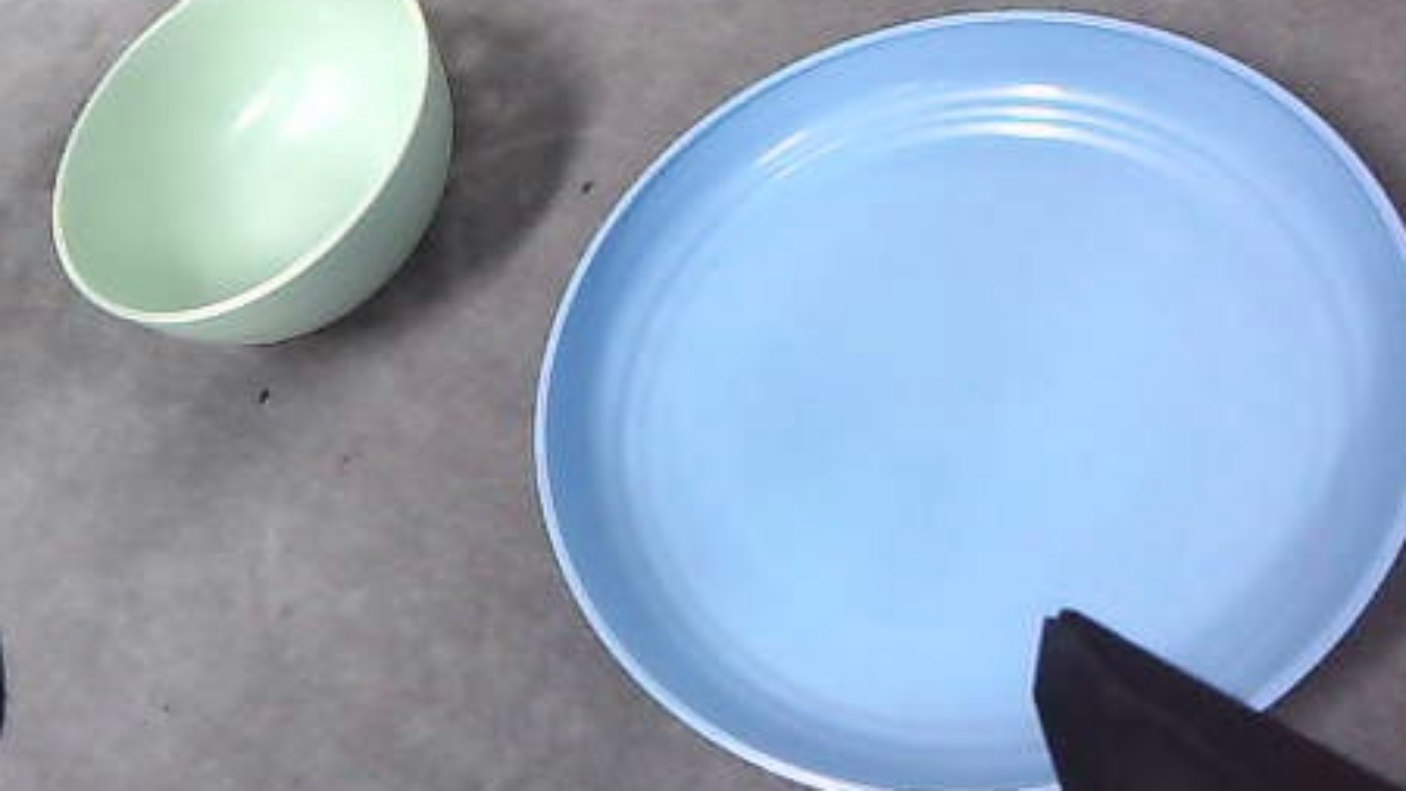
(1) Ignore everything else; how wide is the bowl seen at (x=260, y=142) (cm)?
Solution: ~13.0 cm
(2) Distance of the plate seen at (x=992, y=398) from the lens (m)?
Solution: ~0.340 m
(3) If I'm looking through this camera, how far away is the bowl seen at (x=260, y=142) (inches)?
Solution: ~19.3 in
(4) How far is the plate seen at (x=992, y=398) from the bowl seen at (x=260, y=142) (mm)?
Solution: ~267 mm
